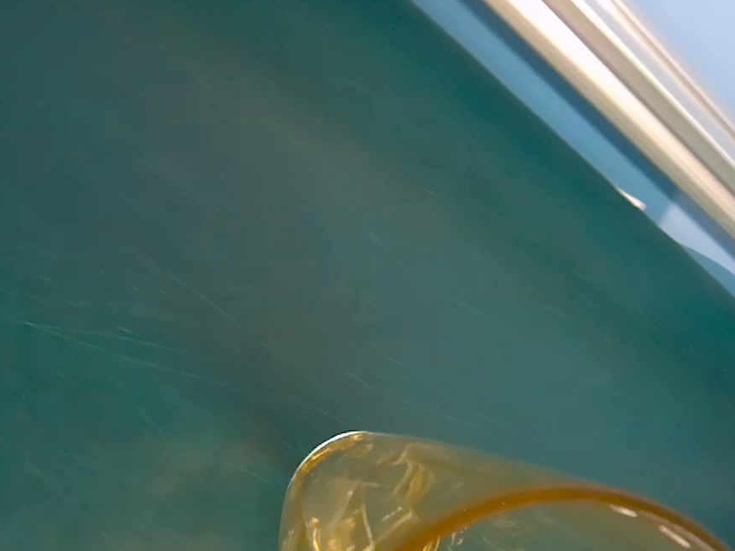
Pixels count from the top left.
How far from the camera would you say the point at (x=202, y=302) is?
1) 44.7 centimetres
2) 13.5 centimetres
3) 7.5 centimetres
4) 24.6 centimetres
4
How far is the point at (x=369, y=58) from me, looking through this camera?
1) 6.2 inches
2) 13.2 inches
2
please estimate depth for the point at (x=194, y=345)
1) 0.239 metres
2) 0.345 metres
1
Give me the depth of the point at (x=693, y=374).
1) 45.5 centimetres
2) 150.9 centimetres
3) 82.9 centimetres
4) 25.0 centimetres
1
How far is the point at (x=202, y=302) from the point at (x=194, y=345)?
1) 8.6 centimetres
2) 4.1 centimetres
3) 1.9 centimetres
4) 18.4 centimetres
3
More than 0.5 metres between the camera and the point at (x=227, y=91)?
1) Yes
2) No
2
